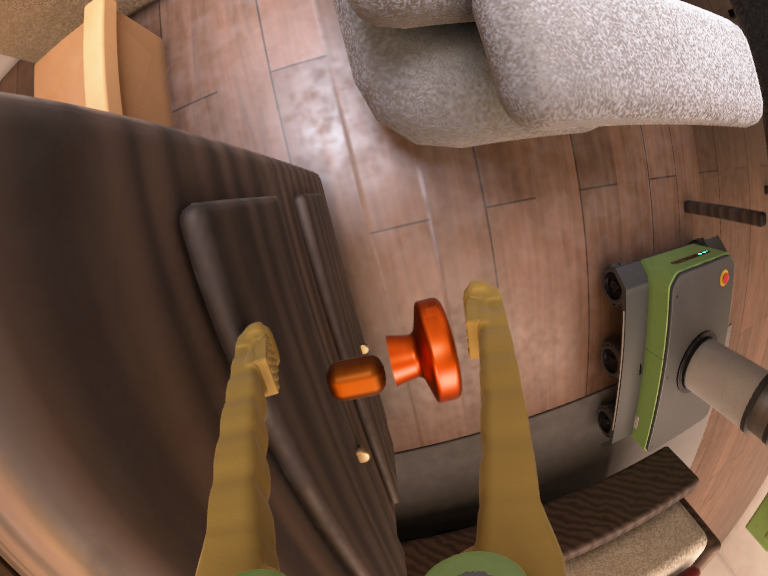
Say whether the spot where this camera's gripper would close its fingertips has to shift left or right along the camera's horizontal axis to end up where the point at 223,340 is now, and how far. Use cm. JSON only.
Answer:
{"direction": "left", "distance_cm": 7.7}

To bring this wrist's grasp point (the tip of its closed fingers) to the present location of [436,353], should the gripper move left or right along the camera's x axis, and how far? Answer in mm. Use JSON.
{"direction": "right", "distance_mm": 35}

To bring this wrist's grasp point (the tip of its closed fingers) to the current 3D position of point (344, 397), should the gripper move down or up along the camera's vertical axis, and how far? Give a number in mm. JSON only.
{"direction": "down", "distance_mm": 44}

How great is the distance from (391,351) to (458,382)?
42 mm

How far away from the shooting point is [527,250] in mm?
817

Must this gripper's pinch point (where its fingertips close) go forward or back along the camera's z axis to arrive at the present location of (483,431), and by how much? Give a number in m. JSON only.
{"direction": "back", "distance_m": 0.096}

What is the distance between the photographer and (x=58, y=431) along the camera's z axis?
0.058 m

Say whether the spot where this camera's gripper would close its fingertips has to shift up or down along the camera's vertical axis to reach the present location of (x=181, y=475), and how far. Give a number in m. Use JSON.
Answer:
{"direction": "down", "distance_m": 0.056}

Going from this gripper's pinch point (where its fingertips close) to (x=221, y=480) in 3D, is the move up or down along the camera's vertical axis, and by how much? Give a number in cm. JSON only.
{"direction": "down", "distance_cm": 3.0}

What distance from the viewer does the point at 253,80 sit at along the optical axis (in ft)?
2.207

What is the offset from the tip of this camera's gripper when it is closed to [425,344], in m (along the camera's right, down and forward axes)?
(0.030, 0.011, 0.006)

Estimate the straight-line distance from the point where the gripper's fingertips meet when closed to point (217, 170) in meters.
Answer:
0.150

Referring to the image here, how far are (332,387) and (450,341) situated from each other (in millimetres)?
70

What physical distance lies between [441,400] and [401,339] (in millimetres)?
42

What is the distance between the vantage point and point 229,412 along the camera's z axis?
0.100m

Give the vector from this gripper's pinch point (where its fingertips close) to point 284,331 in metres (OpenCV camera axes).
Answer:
(-0.062, 0.012, 0.061)

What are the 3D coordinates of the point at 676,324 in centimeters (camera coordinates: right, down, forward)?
(73.5, 9.2, 64.1)

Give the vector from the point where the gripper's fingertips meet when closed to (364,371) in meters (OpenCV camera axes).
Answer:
(-0.003, 0.028, 0.012)

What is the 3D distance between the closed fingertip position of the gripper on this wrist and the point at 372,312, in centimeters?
67.3

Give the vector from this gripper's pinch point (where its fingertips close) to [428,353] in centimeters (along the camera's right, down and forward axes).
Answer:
(3.1, 1.6, 0.4)
